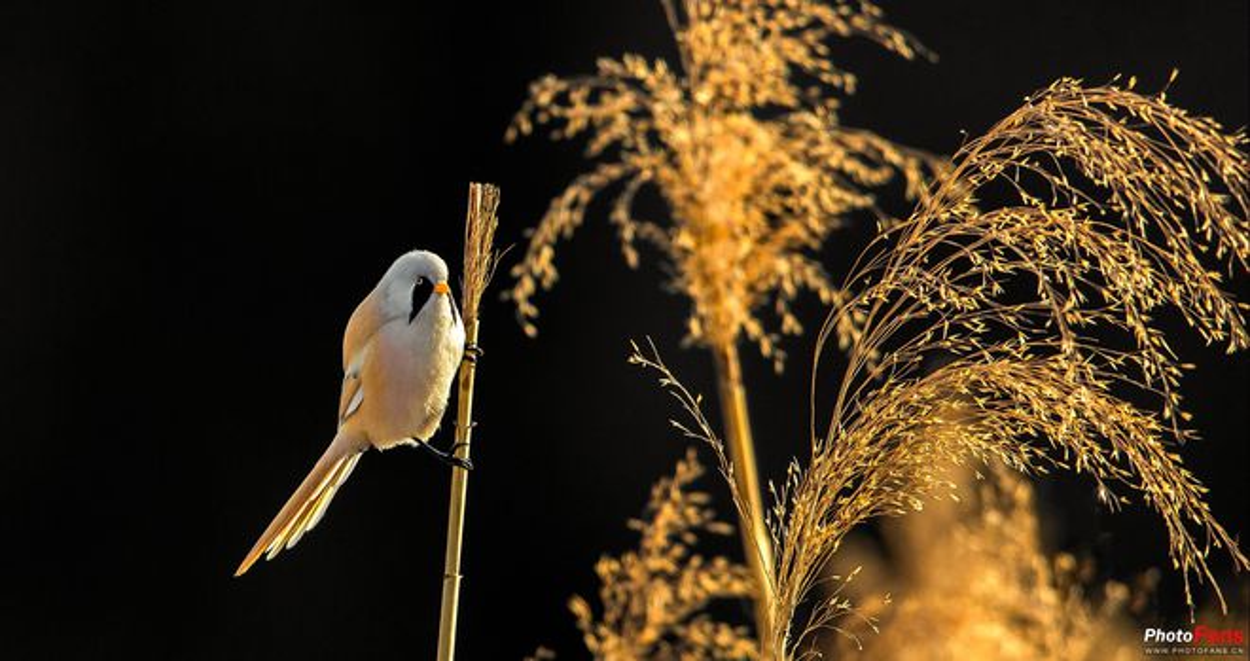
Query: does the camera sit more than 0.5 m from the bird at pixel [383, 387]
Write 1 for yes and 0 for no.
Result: 1
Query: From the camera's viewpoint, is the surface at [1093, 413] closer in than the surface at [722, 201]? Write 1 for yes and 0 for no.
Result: 1
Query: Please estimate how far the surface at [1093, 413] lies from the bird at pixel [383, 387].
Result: Around 0.300 m.
